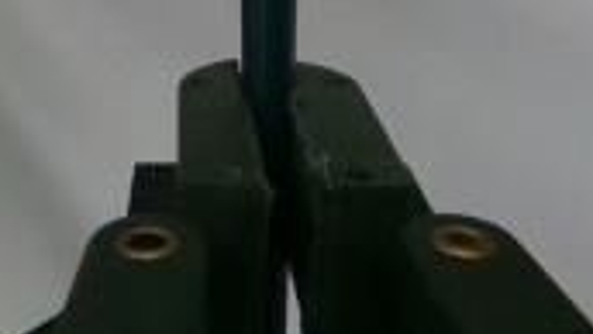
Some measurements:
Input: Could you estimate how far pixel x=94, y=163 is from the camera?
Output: 174 mm
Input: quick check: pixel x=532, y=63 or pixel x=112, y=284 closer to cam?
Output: pixel x=112, y=284
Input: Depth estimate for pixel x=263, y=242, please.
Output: 79 mm
